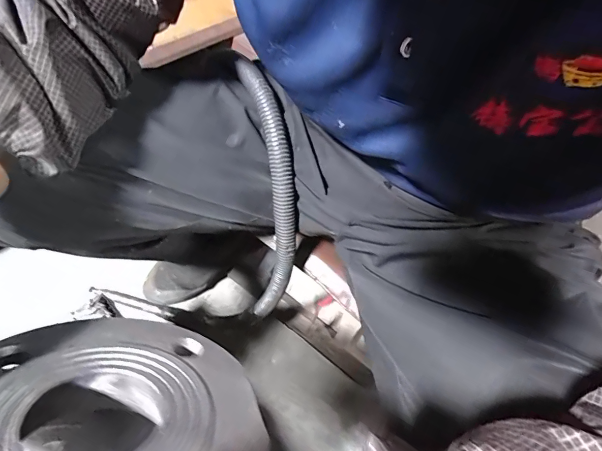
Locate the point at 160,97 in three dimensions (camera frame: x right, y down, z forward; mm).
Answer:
(-129, -118, 343)

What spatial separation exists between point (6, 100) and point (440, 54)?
0.790ft

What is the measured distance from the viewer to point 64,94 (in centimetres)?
24.1

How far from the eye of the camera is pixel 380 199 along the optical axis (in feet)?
1.10

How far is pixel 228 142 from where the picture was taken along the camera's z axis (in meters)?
0.35

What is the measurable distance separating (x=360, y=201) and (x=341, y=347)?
339 mm

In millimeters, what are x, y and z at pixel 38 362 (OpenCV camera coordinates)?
(-154, 80, 220)

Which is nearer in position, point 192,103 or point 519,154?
point 519,154

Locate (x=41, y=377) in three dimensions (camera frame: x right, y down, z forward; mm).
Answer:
(-145, 84, 210)

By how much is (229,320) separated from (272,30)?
46.9cm

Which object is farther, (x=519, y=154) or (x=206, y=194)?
(x=206, y=194)

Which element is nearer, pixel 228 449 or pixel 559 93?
pixel 559 93

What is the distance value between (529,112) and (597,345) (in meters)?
0.17

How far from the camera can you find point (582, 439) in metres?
0.15

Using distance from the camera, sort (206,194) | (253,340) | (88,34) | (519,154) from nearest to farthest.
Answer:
1. (519,154)
2. (88,34)
3. (206,194)
4. (253,340)

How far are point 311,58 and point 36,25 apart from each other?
0.17 meters

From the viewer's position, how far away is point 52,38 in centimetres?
23.2

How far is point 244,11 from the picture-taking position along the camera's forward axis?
23.6cm

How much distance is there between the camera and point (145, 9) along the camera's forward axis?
9.92 inches

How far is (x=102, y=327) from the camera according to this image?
260mm

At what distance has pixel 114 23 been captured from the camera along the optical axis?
25.6cm

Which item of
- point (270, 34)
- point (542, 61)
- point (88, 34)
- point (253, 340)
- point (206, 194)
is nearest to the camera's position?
point (542, 61)

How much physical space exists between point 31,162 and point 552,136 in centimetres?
30.1
